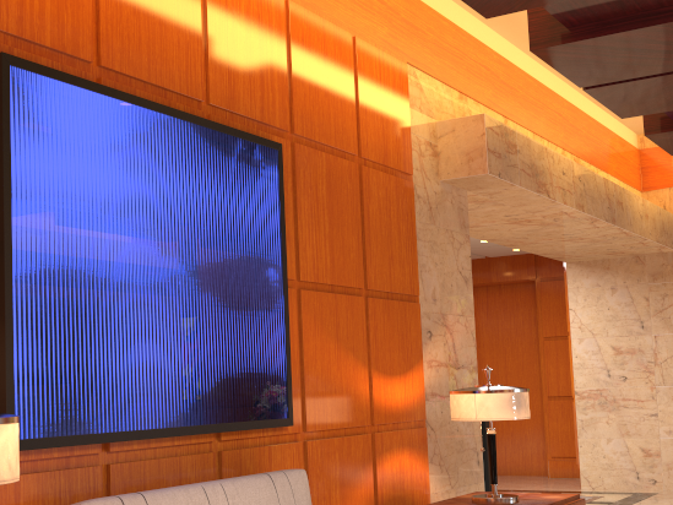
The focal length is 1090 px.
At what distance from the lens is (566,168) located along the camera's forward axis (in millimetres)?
9304

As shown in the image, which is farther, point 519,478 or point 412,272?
point 519,478

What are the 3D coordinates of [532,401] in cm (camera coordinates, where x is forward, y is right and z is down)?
(1536, 270, 207)

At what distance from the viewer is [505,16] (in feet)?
28.8

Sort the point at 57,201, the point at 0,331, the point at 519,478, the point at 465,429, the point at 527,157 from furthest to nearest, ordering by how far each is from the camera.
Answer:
the point at 519,478 > the point at 527,157 > the point at 465,429 > the point at 57,201 > the point at 0,331

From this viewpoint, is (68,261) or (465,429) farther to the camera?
(465,429)

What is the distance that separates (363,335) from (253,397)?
1347mm

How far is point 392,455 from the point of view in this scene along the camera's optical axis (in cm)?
657

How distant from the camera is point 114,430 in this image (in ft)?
14.0

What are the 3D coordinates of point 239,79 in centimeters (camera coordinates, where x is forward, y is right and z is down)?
(545, -49, -87)

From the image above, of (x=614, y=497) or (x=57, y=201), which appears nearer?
(x=57, y=201)

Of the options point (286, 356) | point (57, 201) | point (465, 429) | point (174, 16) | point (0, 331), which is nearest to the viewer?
point (0, 331)

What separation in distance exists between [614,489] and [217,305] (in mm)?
9298

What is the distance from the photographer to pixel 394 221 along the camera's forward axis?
6918 millimetres

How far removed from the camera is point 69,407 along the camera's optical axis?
4033 millimetres

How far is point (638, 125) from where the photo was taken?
12.9 metres

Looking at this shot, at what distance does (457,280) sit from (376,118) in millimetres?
1596

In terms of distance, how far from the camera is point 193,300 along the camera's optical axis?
482 centimetres

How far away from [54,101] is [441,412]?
4.09 m

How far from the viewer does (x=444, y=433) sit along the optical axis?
24.3ft

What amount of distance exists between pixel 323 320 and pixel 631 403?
8054 mm

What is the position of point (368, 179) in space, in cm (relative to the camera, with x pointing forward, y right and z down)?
(665, 19, -44)

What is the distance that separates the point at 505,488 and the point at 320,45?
8.69 m
